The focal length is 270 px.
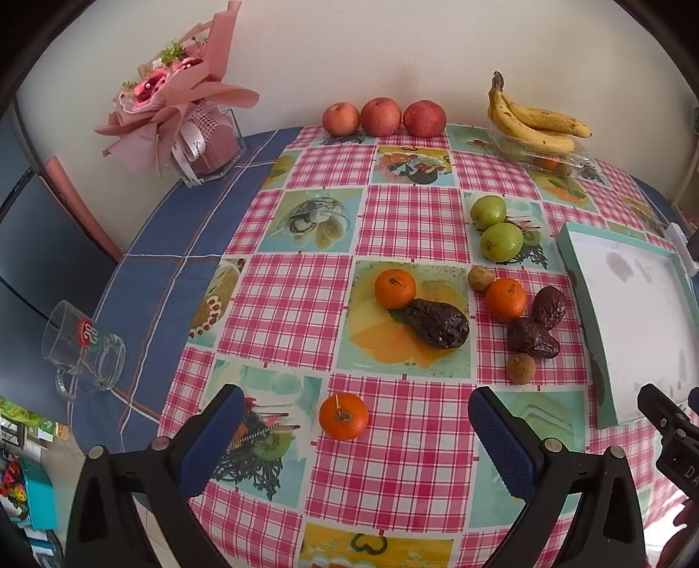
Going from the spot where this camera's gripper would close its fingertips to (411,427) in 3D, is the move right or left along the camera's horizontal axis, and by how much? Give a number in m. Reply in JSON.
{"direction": "right", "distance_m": 0.045}

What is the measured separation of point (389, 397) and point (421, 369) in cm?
3.5

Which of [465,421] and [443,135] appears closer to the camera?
[465,421]

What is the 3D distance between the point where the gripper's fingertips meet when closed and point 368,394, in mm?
85

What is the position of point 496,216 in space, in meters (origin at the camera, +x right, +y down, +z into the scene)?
(0.153, -0.099, 0.248)

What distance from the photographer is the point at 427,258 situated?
265mm

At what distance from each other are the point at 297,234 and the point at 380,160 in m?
0.18

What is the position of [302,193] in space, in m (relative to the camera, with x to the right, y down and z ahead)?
(-0.071, -0.159, 0.345)

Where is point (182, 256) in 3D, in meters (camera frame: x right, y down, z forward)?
(-0.248, -0.074, 0.326)

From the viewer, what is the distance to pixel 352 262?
27.3 centimetres

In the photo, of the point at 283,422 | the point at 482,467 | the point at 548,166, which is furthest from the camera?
the point at 548,166

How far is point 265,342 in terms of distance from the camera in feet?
0.79

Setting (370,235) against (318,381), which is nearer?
(318,381)

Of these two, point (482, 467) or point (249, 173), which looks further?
point (249, 173)

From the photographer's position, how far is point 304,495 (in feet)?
0.55

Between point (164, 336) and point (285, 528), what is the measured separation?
0.813ft

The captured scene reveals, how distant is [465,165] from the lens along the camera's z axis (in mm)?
335

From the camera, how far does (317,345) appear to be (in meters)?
0.23

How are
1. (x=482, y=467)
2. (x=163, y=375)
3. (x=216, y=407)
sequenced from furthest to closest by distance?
(x=163, y=375), (x=482, y=467), (x=216, y=407)

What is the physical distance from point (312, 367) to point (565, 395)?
233 mm

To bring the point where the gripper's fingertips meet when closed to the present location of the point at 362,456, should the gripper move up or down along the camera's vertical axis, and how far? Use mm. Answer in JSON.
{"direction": "down", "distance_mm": 78}

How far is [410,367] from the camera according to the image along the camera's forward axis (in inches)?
8.41

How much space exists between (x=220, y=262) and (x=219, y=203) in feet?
0.47

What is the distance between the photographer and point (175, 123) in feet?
0.82

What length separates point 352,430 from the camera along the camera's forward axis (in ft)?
0.56

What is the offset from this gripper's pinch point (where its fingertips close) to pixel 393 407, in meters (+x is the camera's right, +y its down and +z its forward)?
(0.031, 0.044, 0.068)

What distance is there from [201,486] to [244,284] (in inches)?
9.69
